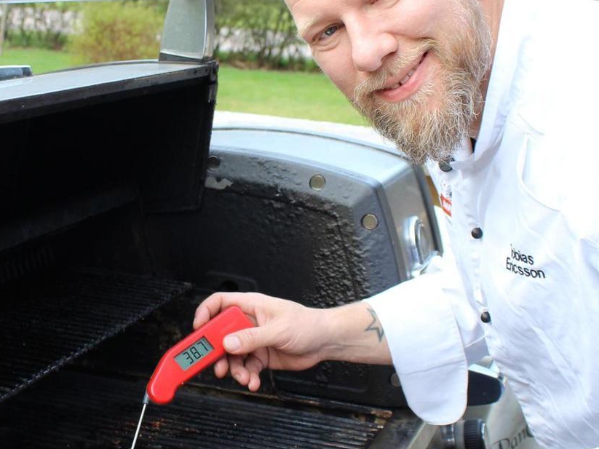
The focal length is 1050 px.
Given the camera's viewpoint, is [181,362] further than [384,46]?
Yes

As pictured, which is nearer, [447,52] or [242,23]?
[447,52]

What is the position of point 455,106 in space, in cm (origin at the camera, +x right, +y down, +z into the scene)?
(24, -19, 168)

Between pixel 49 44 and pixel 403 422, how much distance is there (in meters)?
12.9

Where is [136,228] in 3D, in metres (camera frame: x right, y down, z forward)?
(-0.40, 0.01, 2.54)

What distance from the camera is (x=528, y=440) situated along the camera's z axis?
3.25 m

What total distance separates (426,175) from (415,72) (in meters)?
1.11

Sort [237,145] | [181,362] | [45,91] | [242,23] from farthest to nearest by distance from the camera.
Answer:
[242,23] > [237,145] > [181,362] > [45,91]

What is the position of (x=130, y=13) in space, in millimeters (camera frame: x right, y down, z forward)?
(-1798, -2253, 10998)

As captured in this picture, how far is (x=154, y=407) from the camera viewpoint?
8.21ft

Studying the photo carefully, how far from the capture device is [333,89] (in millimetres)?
12672

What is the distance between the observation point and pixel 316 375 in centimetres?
248

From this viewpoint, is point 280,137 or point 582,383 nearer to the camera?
point 582,383

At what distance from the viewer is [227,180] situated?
2.47m

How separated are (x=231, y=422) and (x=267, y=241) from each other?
0.43 metres

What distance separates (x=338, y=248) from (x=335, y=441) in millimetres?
425

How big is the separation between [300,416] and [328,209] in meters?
0.49

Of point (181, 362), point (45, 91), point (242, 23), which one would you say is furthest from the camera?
point (242, 23)

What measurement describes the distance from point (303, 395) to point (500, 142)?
98cm

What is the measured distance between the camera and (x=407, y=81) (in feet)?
5.55

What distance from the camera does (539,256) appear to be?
1708 mm

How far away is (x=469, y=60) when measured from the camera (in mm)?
1684

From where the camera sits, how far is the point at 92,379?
2.61 meters
